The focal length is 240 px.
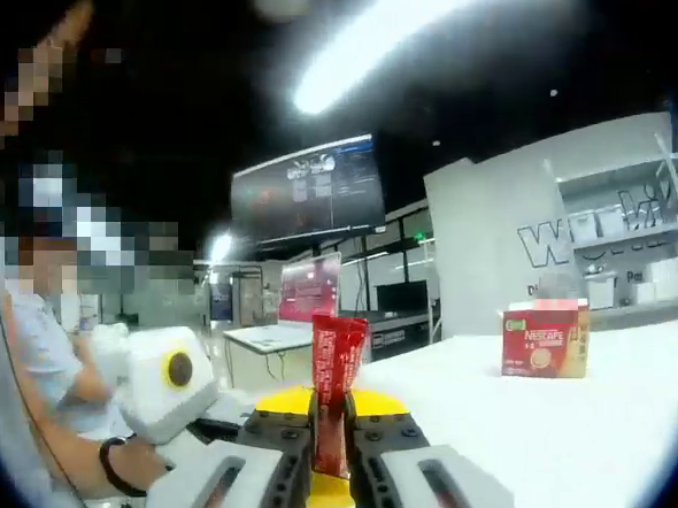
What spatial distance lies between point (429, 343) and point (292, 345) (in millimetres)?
2415

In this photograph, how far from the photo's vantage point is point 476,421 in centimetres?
29.2

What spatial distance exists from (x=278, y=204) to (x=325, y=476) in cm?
84.2

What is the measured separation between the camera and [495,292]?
7.410 feet

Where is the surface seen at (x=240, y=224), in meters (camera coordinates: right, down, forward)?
(-0.385, -0.120, 0.898)

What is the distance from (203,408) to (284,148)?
2.796 m

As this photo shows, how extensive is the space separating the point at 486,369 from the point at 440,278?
7.745 ft

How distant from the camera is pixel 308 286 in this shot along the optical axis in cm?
82.0

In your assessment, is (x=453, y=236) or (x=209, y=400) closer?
(x=209, y=400)

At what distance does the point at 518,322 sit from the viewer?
0.450m

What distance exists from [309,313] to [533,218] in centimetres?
262.5

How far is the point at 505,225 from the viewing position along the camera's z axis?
231.2cm

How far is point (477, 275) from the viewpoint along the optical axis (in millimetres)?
2370

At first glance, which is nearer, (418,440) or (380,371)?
(418,440)

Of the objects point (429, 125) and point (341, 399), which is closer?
point (341, 399)

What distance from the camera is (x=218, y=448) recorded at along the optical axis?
0.153 ft

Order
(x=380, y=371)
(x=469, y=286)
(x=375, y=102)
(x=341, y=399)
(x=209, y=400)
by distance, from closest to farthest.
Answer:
(x=341, y=399), (x=209, y=400), (x=380, y=371), (x=375, y=102), (x=469, y=286)

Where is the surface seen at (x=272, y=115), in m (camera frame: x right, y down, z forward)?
(-0.613, -1.337, 1.986)

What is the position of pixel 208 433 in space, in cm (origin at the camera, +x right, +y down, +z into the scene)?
(-8.7, 11.8, 11.0)

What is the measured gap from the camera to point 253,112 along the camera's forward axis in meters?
1.898

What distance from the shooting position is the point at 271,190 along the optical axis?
86.2 centimetres

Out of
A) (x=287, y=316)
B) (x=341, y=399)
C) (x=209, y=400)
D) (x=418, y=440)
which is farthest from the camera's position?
(x=287, y=316)

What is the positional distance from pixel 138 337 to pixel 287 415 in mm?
101
